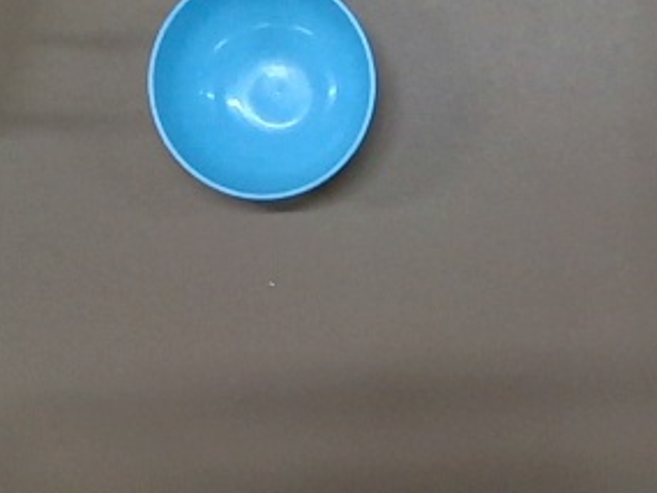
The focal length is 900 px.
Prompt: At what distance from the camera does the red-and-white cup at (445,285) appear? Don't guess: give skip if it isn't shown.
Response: skip

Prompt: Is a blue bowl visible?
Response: yes

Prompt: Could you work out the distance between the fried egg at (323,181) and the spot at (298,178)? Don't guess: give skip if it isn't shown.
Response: skip

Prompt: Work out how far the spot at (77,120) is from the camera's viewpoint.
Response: 59.7 centimeters

